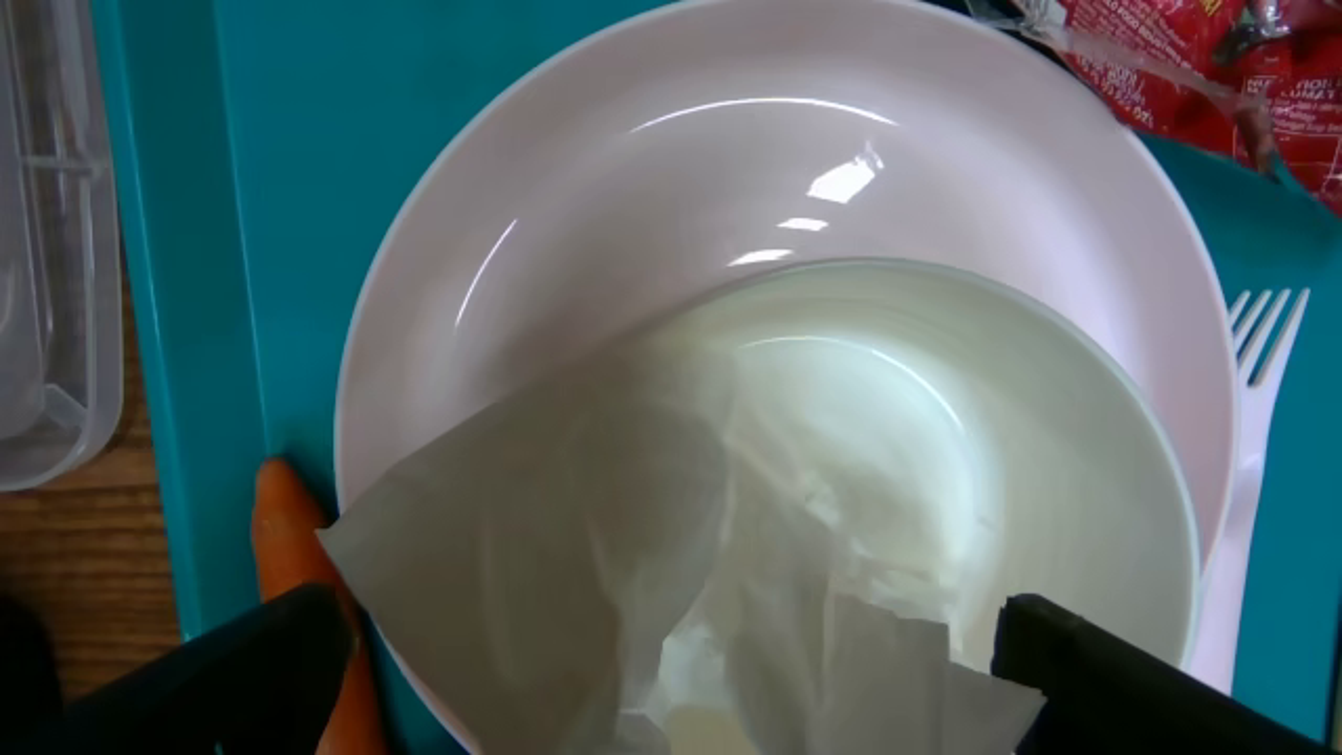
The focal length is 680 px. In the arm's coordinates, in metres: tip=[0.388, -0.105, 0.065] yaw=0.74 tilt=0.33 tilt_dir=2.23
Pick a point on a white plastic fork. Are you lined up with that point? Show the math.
White plastic fork: pixel (1223, 584)
Going straight down, the gripper lands at: (661, 495)
Error right in the image ≈ 0.133 m
Error up in the image ≈ -0.020 m
Image right, in the arm's axes = (cos(yaw), sin(yaw)) = (cos(0.74), sin(0.74)) = (0.738, 0.674)
Image up, in the arm's axes = (-sin(yaw), cos(yaw)) = (-0.674, 0.738)
Move = error right × image right + error up × image up = 0.133 × (0.738, 0.674) + (-0.020) × (-0.674, 0.738) = (0.112, 0.075) m
Goal = tip + move = (0.388, -0.105) + (0.112, 0.075) = (0.500, -0.030) m
Length of the move = √(0.112² + 0.075²) = 0.135 m
Lined up (within 0.02 m)? 0.135 ≥ 0.02, so no
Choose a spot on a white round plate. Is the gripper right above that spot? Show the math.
White round plate: pixel (747, 137)
Going straight down, the gripper lands at: (661, 495)
Error right in the image ≈ 0.017 m
Error up in the image ≈ 0.078 m
Image right, in the arm's axes = (cos(yaw), sin(yaw)) = (cos(0.74), sin(0.74)) = (0.738, 0.674)
Image up, in the arm's axes = (-sin(yaw), cos(yaw)) = (-0.674, 0.738)
Move = error right × image right + error up × image up = 0.017 × (0.738, 0.674) + 0.078 × (-0.674, 0.738) = (-0.040, 0.069) m
Goal = tip + move = (0.388, -0.105) + (-0.040, 0.069) = (0.348, -0.036) m
Length of the move = √((-0.040)² + 0.069²) = 0.080 m
Lined up (within 0.02 m)? 0.080 ≥ 0.02, so no
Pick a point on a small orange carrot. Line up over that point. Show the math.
Small orange carrot: pixel (286, 516)
Going straight down, the gripper lands at: (661, 495)
Error right in the image ≈ -0.082 m
Error up in the image ≈ -0.004 m
Image right, in the arm's axes = (cos(yaw), sin(yaw)) = (cos(0.74), sin(0.74)) = (0.738, 0.674)
Image up, in the arm's axes = (-sin(yaw), cos(yaw)) = (-0.674, 0.738)
Move = error right × image right + error up × image up = -0.082 × (0.738, 0.674) + (-0.004) × (-0.674, 0.738) = (-0.058, -0.058) m
Goal = tip + move = (0.388, -0.105) + (-0.058, -0.058) = (0.330, -0.163) m
Length of the move = √((-0.058)² + (-0.058)²) = 0.082 m
Lined up before the move (within 0.02 m)? 0.082 ≥ 0.02, so no
